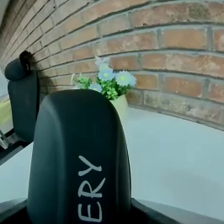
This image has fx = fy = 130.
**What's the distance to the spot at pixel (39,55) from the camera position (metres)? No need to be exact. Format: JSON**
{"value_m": 0.71}

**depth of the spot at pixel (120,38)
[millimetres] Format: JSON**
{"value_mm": 385}

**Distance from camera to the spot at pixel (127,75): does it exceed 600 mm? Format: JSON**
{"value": false}

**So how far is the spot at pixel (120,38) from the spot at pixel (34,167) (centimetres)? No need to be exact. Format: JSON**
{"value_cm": 42}

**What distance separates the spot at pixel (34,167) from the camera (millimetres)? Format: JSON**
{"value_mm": 66}

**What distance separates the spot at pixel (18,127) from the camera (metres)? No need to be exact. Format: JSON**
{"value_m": 0.89}

